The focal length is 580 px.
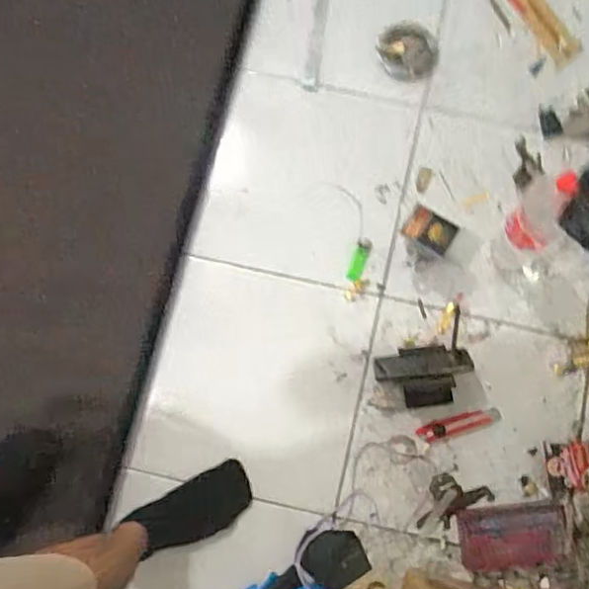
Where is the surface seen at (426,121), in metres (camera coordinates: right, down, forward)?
(0.268, -0.348, 1.159)

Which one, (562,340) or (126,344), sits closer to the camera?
(562,340)

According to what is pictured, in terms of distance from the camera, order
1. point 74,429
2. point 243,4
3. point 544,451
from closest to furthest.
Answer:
1. point 544,451
2. point 74,429
3. point 243,4

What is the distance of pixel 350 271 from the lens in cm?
108.9

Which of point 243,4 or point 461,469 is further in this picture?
point 243,4

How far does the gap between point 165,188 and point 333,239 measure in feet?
1.158

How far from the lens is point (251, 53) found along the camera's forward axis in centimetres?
123.5

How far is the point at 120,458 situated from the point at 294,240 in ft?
1.717

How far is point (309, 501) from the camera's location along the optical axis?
3.316ft

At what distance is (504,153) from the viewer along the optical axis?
3.718 feet

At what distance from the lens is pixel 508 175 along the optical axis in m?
1.119

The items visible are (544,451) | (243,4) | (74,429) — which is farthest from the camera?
(243,4)

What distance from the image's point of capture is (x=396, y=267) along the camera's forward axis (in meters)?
1.073

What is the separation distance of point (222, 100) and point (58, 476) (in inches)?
31.66

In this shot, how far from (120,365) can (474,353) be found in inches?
26.36

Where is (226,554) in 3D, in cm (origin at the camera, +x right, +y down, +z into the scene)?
(-11.2, 44.4, 100.5)

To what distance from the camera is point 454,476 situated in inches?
39.06

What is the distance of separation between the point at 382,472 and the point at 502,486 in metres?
0.209

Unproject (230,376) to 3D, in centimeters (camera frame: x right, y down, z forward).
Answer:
(-11.5, 15.3, 110.8)

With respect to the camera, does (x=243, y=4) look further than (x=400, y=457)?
Yes

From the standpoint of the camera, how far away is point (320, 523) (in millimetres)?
998

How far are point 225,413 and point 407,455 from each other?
33.9 centimetres

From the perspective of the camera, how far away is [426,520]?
3.231 ft
